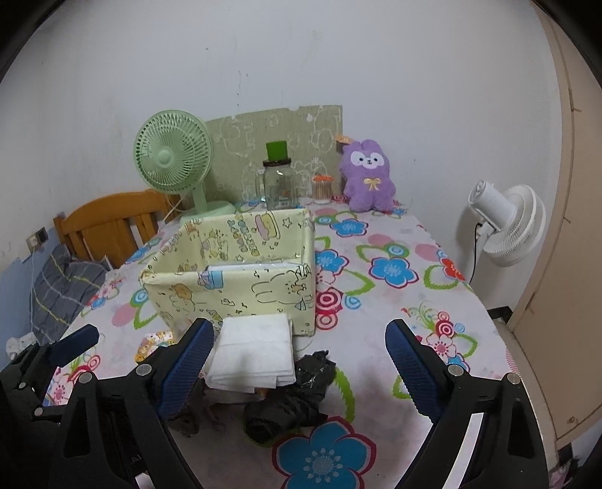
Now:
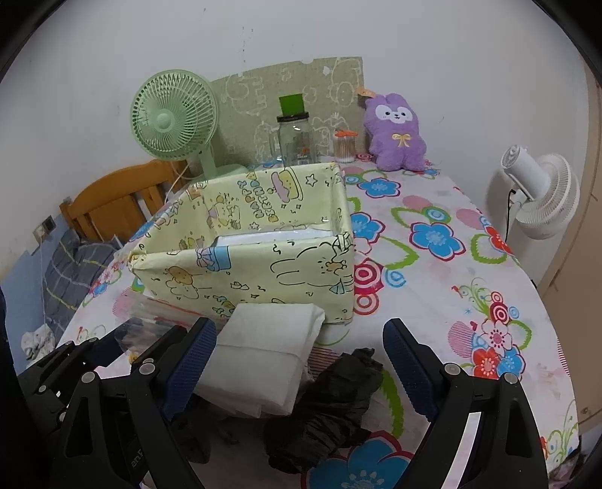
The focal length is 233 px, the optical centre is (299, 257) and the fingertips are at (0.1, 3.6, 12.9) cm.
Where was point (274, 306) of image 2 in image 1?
[258, 316]
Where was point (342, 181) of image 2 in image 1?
[311, 224]
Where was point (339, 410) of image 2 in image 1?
[301, 393]
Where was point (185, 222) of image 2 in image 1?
[183, 251]
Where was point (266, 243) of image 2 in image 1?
[249, 270]
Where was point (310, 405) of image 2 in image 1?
[281, 389]
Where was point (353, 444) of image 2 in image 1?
[313, 425]
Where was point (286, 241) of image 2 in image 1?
[264, 269]
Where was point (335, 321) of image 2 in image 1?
[301, 333]
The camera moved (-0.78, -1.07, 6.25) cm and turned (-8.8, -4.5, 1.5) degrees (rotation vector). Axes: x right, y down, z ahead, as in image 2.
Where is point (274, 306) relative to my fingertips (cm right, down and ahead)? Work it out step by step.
Match in image 1: (258, 316)
Lens distortion: too large to triangulate
Depth by eye ≈ 17.6 cm
Right of the camera = (x − centre x) × depth ÷ focal length = (274 − 299) × 17.6 ÷ 233 = -1.9 cm
Down from the camera = (y − centre y) × depth ÷ focal length = (306 − 257) × 17.6 ÷ 233 = 3.7 cm
Offset = (right, down, depth) − fingertips = (-1.9, 3.7, 17.6) − (0.1, 3.6, 12.9) = (-2.0, 0.1, 4.7) cm
Between the fingers? no
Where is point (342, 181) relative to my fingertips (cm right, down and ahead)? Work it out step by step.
Match in image 1: (311, 224)
Lens distortion: too large to triangulate
Depth by eye ≈ 21.0 cm
Right of the camera ≈ 4.1 cm
Down from the camera ≈ -7.3 cm
Offset = (right, down, depth) − fingertips = (4.1, -7.3, 21.0) − (0.1, 3.6, 12.9) = (4.0, -10.9, 8.1) cm
Between the fingers? no
